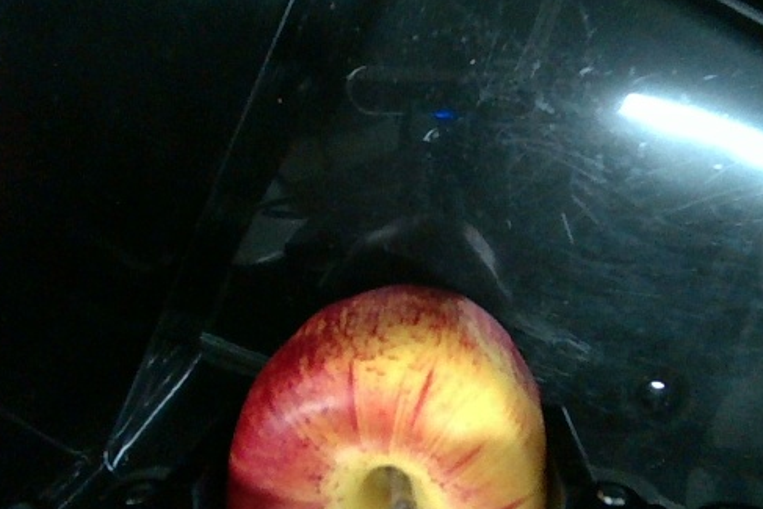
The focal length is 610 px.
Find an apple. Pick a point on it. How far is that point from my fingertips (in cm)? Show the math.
Where the fingertips would meet: at (394, 455), depth ≈ 16.4 cm
Apple: at (384, 462), depth ≈ 12.0 cm
Ahead = object depth - fingertip depth = 12.0 - 16.4 = -4.4 cm
Right of the fingertips ≈ 0.1 cm
Down from the fingertips ≈ -1.5 cm
Straight-line distance = √(ahead² + right² + down²) = √((-4.4)² + 0.1² + (-1.5)²) = 4.6 cm
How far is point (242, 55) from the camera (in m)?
0.154
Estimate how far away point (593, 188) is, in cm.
17.6
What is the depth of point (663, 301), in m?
0.183
